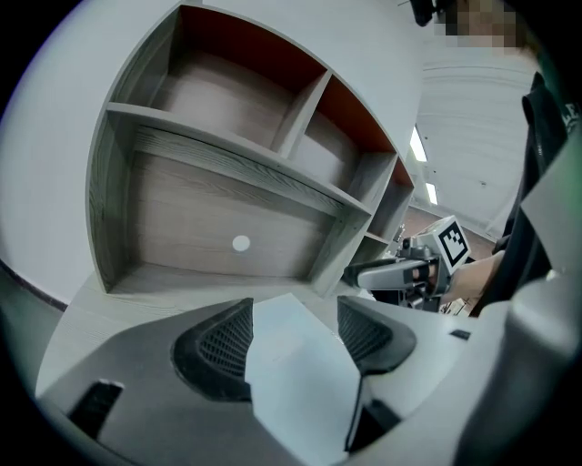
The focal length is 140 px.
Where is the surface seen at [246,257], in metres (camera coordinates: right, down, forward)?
(-0.142, 0.074, 0.403)

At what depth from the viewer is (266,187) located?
13.08 inches

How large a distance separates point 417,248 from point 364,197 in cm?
27.9

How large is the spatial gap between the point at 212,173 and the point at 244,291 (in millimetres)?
318

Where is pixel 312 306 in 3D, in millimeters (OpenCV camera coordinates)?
(61, 240, 415)

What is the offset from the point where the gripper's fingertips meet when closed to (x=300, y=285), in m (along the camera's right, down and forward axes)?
(0.018, 0.147, 0.393)

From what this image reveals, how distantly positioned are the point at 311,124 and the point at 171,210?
0.42 m

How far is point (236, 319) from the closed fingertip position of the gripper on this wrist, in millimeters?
57

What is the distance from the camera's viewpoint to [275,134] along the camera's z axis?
0.30m

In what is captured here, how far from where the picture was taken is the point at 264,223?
385 mm

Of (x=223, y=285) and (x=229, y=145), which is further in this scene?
(x=223, y=285)

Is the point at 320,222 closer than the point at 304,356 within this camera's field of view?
No

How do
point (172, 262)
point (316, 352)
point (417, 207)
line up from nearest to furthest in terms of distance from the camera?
1. point (316, 352)
2. point (172, 262)
3. point (417, 207)

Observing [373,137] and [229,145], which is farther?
[373,137]

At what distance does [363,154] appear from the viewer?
433mm

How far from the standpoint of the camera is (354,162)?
17.13 inches

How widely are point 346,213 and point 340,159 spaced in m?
0.18

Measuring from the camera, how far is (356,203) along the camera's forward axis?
0.33m

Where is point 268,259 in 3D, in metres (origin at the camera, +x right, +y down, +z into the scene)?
(-0.082, 0.090, 0.444)

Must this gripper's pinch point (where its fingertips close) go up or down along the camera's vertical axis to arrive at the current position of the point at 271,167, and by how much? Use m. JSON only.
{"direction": "up", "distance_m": 0.197}

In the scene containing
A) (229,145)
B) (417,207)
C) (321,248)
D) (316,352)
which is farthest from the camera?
(417,207)

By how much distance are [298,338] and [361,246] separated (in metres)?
0.55

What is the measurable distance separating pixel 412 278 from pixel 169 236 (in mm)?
487

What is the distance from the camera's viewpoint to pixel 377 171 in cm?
38.1

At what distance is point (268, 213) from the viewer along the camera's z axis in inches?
14.90

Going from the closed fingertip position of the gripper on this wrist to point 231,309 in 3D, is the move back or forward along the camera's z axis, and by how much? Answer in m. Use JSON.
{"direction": "back", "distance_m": 0.039}

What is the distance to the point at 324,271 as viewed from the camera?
499 millimetres
